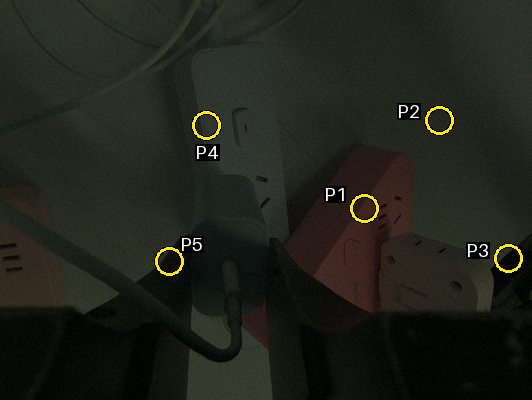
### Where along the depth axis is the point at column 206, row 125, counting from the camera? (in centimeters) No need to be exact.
17

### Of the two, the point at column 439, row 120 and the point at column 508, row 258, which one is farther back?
point at column 508, row 258

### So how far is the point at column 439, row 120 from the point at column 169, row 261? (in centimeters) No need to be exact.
22

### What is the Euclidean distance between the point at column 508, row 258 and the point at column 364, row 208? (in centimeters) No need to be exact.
20

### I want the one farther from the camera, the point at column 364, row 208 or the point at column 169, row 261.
point at column 364, row 208

